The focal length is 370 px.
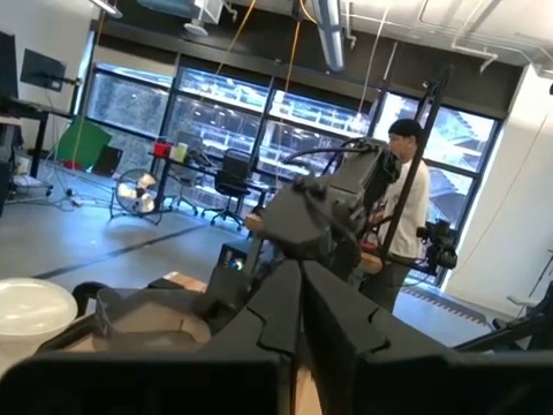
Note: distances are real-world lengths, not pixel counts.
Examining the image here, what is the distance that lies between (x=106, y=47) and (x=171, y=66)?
1.028 m

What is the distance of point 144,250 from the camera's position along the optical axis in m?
3.430

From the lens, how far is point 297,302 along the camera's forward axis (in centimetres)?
7.8

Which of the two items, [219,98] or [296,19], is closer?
[296,19]

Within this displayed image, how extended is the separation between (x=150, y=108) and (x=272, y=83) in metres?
1.722

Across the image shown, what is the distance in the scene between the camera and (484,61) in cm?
432.6

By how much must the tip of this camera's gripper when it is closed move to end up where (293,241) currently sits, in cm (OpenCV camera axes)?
(0.7, 0.9, 21.5)

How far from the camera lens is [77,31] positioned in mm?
4823

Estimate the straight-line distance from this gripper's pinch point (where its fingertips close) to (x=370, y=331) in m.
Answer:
0.045

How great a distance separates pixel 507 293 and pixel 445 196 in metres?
1.263

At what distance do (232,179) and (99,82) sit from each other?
101.78 inches

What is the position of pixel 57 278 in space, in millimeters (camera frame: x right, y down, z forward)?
(-1476, 476, 2449)

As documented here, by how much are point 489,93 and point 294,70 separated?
229.5 cm

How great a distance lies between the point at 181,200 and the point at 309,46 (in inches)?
101.07

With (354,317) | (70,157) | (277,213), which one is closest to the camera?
(354,317)

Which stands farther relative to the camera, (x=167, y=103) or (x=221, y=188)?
(x=167, y=103)

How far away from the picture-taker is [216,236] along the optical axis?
4.587 metres

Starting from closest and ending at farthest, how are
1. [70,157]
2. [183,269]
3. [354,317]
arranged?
1. [354,317]
2. [183,269]
3. [70,157]

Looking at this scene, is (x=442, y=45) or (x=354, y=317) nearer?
(x=354, y=317)

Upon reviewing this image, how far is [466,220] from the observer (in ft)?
13.974

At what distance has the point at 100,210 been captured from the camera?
419.7 centimetres

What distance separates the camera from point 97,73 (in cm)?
519.7

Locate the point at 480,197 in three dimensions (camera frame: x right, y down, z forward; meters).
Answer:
(2.281, -0.109, 4.199)

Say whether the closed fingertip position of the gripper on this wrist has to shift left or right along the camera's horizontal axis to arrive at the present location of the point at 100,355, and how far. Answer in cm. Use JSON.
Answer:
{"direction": "left", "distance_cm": 2.4}

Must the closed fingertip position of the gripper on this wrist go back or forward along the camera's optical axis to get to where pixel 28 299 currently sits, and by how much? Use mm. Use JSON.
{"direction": "forward", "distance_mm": 245}

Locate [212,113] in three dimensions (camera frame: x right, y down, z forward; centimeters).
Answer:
(-85.6, -125.1, 496.6)

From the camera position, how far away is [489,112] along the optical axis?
170.52 inches
